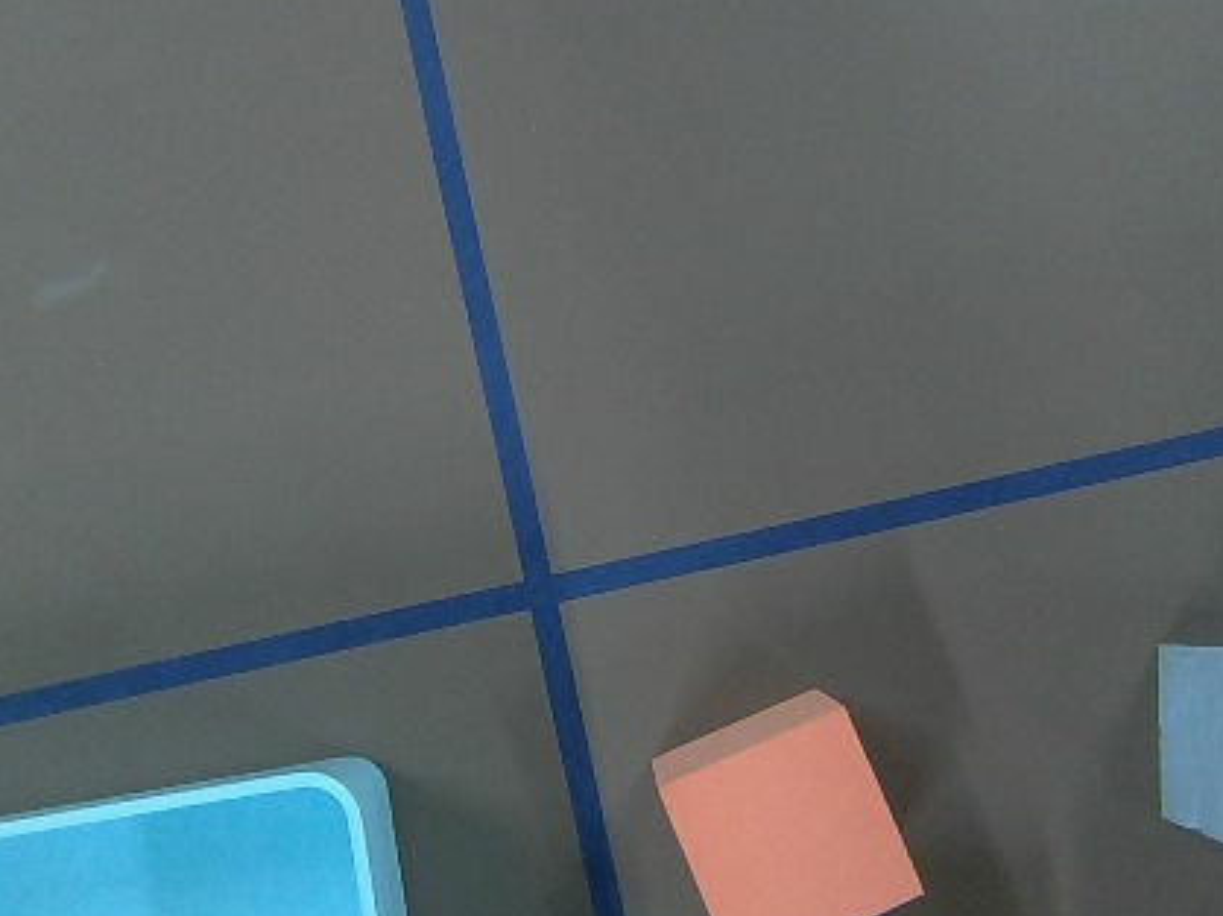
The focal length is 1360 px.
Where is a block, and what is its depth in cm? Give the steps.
Pixel: (773, 800)
Edge pixels: (692, 868), (880, 788)
Size in the image = √((880 - 692)² + (868 - 788)²) = 204 px
Real size ≈ 6.2 cm
Depth = focal length · real size / size in the image = 1360 · 6.2 / 204 = 41.3 cm
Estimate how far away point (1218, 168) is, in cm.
48.9
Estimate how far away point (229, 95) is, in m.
0.492
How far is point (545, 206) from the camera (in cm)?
48.8
